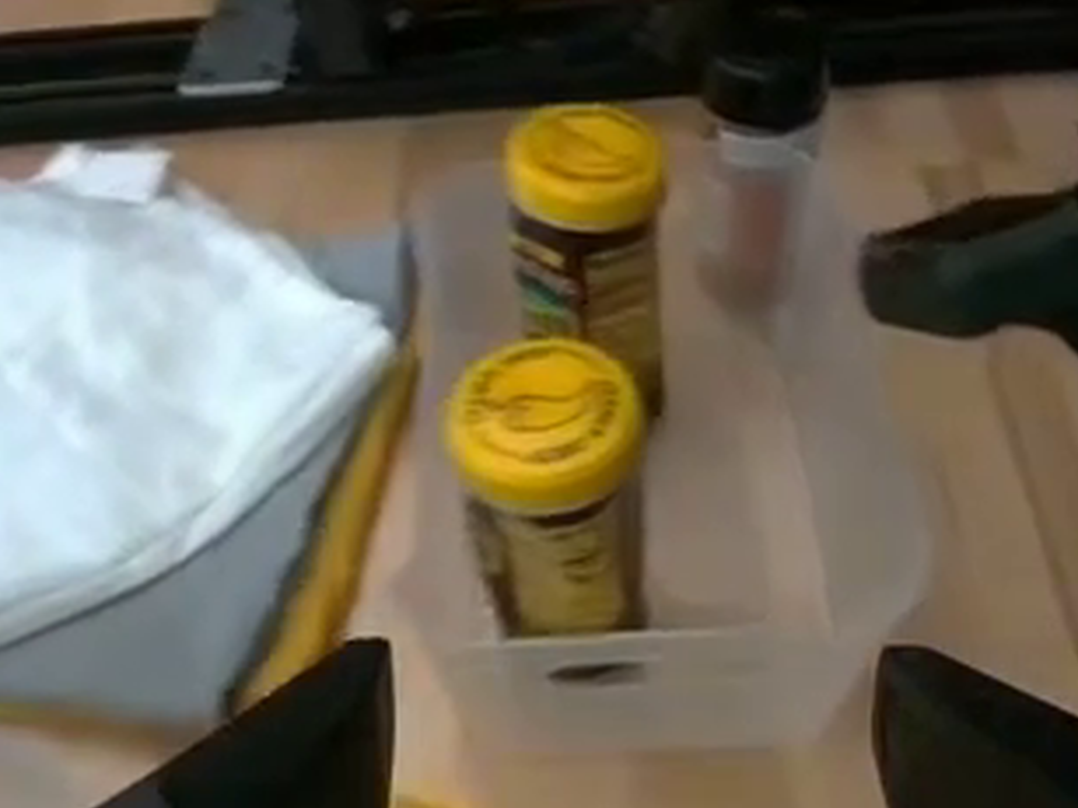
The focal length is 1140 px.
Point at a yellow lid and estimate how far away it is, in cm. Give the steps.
Pixel: (544, 404)
Edge pixels: (446, 426), (642, 426)
Size in pixels = 642 - 446 = 196 px
Actual size: about 4.9 cm
Depth = focal length * actual size / size in pixels = 1140 * 4.9 / 196 = 28.5 cm
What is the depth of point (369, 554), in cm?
39.8
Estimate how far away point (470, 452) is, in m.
0.28
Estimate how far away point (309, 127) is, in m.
0.55
